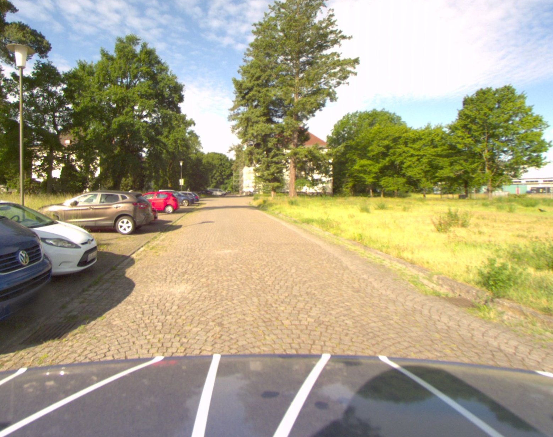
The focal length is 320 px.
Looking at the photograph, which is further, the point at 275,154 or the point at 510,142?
the point at 275,154

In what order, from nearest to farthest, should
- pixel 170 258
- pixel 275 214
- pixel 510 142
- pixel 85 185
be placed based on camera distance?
pixel 170 258, pixel 275 214, pixel 510 142, pixel 85 185

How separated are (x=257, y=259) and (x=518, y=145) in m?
33.1

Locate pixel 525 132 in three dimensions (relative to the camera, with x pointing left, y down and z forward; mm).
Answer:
(-22032, -7999, 33649)

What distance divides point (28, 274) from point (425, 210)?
2492 centimetres

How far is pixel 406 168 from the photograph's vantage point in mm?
45272

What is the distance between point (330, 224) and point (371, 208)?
13.6 metres

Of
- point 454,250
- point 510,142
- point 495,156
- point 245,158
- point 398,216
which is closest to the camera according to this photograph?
point 454,250

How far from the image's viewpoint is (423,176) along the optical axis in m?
46.3

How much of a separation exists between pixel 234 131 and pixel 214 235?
39.1 metres

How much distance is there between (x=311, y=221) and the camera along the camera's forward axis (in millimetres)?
15224

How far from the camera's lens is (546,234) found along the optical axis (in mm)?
12839

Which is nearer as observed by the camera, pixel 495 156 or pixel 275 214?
pixel 275 214

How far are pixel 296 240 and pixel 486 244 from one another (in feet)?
17.5

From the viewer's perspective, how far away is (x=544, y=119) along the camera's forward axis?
34.1m

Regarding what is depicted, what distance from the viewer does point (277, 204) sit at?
2890 centimetres

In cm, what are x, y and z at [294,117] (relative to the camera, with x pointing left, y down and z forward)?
(-196, -1296, 4197)

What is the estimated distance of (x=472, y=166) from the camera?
35269 millimetres

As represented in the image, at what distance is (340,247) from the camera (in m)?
10.3

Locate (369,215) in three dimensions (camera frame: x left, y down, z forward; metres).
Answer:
(-5.15, -0.24, 20.33)

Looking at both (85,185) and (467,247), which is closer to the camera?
(467,247)

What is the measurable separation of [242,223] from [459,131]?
2827 centimetres

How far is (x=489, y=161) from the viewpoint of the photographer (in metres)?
36.8
